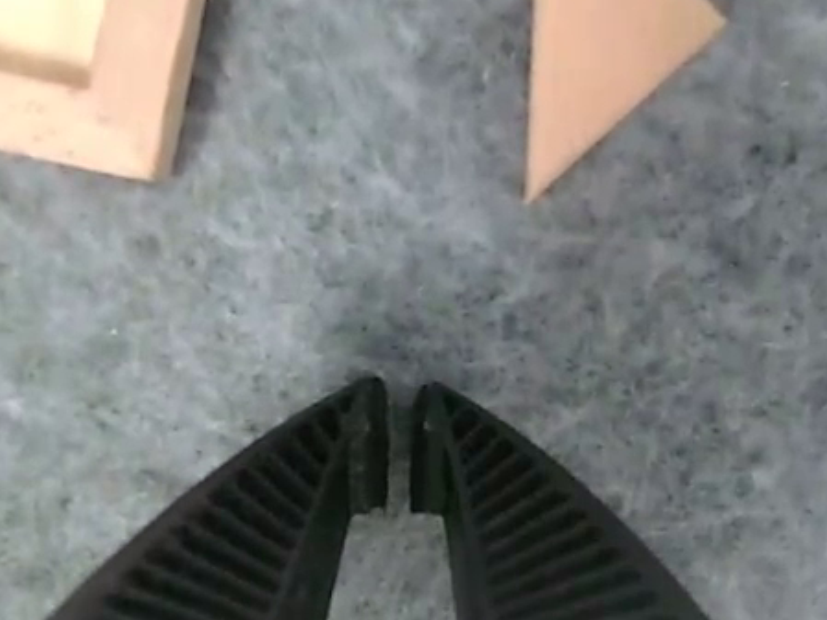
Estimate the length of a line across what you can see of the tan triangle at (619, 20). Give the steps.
Actual size ~ 2.5 cm
Opposite edges: (534, 16), (723, 25)
Size in the image = sqrt((723 - 534)**2 + (25 - 16)**2) = 189 px
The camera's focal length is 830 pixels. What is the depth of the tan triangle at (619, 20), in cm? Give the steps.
Depth = focal length * actual size / size in the image = 830 * 2.5 / 189 = 11.0 cm
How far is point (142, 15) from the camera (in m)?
0.103
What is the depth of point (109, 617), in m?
0.080
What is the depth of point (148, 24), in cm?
10.3
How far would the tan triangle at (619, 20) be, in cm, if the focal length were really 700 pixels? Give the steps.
Depth = focal length * actual size / size in the image = 700 * 2.5 / 189 = 9.3 cm
